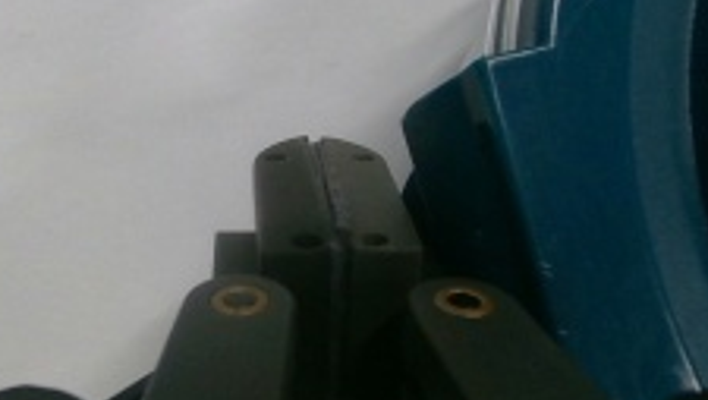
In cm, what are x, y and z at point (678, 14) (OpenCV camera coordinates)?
(4.2, -2.4, 9.6)

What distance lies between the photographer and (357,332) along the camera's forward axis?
3.35 inches

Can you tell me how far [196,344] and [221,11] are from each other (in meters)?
0.088

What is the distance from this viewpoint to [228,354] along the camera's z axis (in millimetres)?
67

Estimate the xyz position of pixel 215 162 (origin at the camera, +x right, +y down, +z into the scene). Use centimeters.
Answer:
(-2.7, -0.7, 13.1)

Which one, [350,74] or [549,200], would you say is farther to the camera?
[350,74]

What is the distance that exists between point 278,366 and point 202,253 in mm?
65

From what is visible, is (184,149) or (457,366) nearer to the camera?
(457,366)

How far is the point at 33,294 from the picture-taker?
118 millimetres

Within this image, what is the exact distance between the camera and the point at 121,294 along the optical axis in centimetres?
12.2

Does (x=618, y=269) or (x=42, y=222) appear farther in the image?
(x=42, y=222)

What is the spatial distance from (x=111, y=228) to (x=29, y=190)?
1.7cm

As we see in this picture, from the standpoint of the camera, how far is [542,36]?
0.090 metres

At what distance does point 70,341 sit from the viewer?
118 millimetres

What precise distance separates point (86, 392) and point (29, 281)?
0.89 inches

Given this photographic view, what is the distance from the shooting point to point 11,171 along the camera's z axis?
121mm

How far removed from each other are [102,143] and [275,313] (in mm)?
69

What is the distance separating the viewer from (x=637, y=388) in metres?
0.084

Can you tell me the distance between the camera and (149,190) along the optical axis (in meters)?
0.127

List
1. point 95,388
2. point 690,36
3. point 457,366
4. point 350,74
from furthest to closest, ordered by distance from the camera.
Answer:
point 350,74
point 95,388
point 690,36
point 457,366

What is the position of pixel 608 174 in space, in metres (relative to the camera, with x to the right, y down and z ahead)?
(0.031, -0.003, 0.089)

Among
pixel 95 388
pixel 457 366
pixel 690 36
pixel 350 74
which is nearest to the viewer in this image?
pixel 457 366

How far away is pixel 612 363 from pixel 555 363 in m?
0.018
